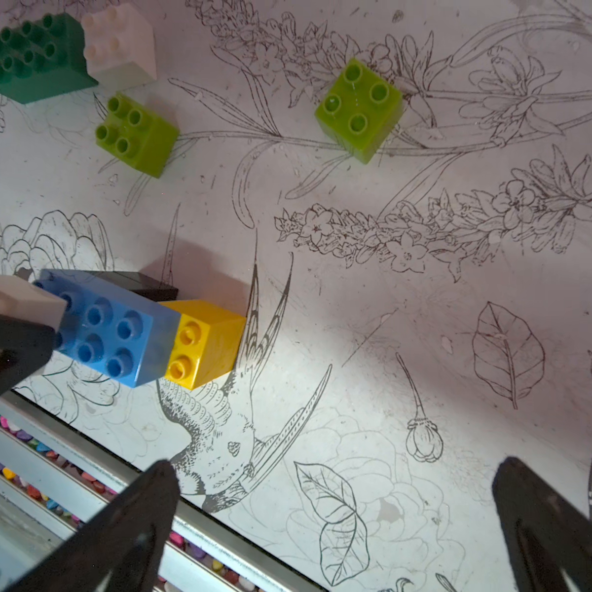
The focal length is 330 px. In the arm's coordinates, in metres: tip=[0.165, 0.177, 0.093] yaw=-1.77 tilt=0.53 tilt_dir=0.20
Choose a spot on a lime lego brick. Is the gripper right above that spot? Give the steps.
Lime lego brick: at (360, 107)
Spot straight below the gripper: (372, 393)
Gap right in the image ~ -0.004 m
Gap up in the image ~ 0.135 m
Image right, in the arm's axes = (cos(yaw), sin(yaw)) = (cos(-1.77), sin(-1.77)) = (-0.198, -0.980)
Image up, in the arm's axes = (-sin(yaw), cos(yaw)) = (0.980, -0.198)
Move = gap right * image right + gap up * image up = -0.004 * (-0.198, -0.980) + 0.135 * (0.980, -0.198) = (0.133, -0.023) m
New position = tip + move = (0.165, 0.177) + (0.133, -0.023) = (0.298, 0.154) m
Length of the move = sqrt(0.133**2 + (-0.023)**2) = 0.135 m
Lined up (within 0.02 m)? 0.135 >= 0.02, so no
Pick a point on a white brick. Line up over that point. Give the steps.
White brick: at (117, 29)
Spot straight below the gripper: (372, 393)
Gap right in the image ~ -0.146 m
Gap up in the image ~ 0.191 m
Image right, in the arm's axes = (cos(yaw), sin(yaw)) = (cos(-1.77), sin(-1.77)) = (-0.198, -0.980)
Image up, in the arm's axes = (-sin(yaw), cos(yaw)) = (0.980, -0.198)
Move = gap right * image right + gap up * image up = -0.146 * (-0.198, -0.980) + 0.191 * (0.980, -0.198) = (0.216, 0.105) m
New position = tip + move = (0.165, 0.177) + (0.216, 0.105) = (0.381, 0.282) m
Length of the move = sqrt(0.216**2 + 0.105**2) = 0.240 m
Lined up before moving (within 0.02 m)? 0.240 >= 0.02, so no
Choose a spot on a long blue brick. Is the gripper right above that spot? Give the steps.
Long blue brick: at (117, 329)
Spot straight below the gripper: (372, 393)
Gap right in the image ~ -0.102 m
Gap up in the image ~ 0.035 m
Image right, in the arm's axes = (cos(yaw), sin(yaw)) = (cos(-1.77), sin(-1.77)) = (-0.198, -0.980)
Image up, in the arm's axes = (-sin(yaw), cos(yaw)) = (0.980, -0.198)
Move = gap right * image right + gap up * image up = -0.102 * (-0.198, -0.980) + 0.035 * (0.980, -0.198) = (0.054, 0.093) m
New position = tip + move = (0.165, 0.177) + (0.054, 0.093) = (0.219, 0.270) m
Length of the move = sqrt(0.054**2 + 0.093**2) = 0.108 m
Lined up (within 0.02 m)? 0.108 >= 0.02, so no
